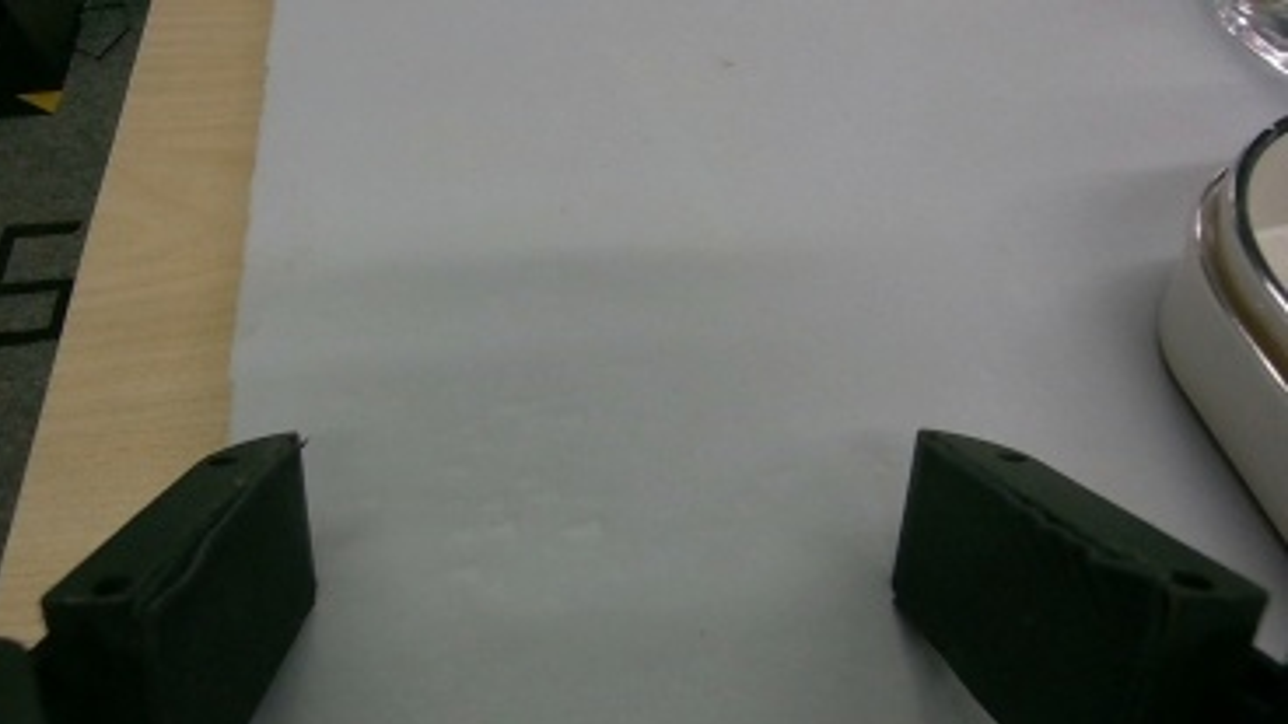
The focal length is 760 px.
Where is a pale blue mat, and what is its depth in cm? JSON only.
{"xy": [645, 225], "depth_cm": 13.5}
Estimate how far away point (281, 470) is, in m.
0.083
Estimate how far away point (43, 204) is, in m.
1.017
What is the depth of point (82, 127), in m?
1.092
